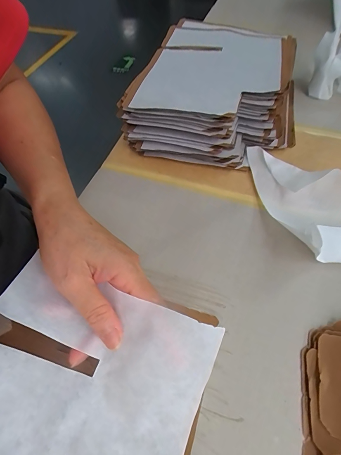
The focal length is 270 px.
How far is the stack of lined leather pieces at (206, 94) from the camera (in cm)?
40.9
